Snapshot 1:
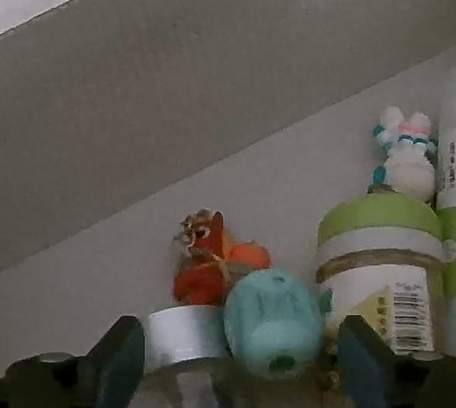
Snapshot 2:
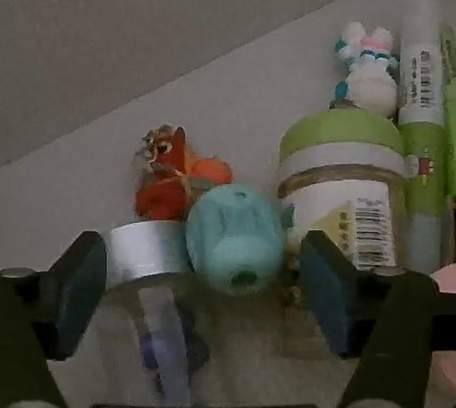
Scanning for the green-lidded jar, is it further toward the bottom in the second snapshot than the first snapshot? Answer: no
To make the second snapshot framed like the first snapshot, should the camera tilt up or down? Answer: up
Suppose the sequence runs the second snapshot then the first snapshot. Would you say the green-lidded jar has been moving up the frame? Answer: no
